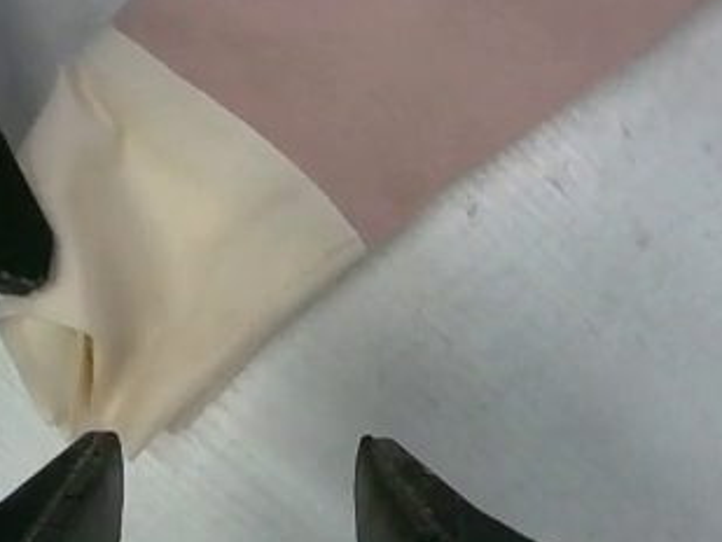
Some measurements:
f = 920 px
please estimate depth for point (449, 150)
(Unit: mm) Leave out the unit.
224
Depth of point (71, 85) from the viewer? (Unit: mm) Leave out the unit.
213
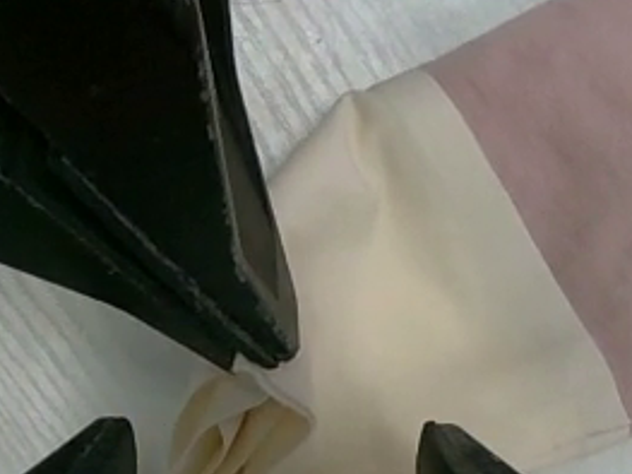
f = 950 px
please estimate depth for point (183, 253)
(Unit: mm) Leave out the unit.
121
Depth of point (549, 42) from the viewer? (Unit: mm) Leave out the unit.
194
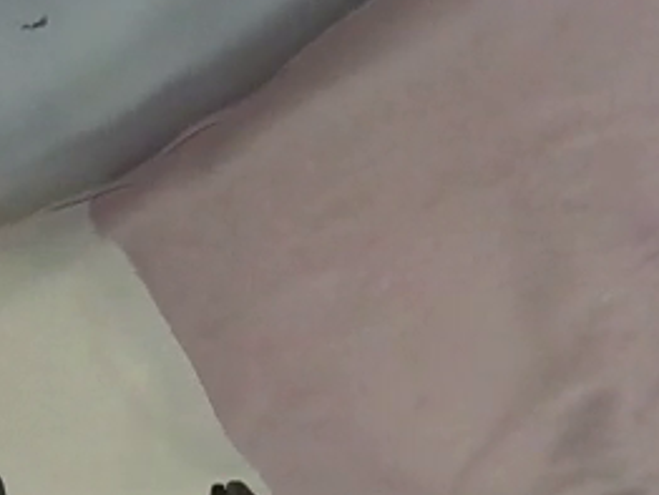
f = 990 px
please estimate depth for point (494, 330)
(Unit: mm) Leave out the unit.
238
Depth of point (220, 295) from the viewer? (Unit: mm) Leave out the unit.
200
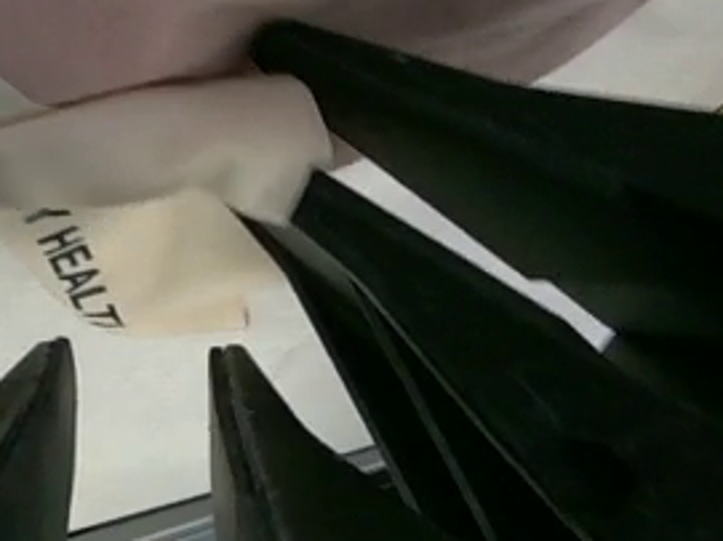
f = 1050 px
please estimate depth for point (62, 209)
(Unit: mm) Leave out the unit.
153
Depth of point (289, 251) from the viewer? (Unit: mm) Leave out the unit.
165
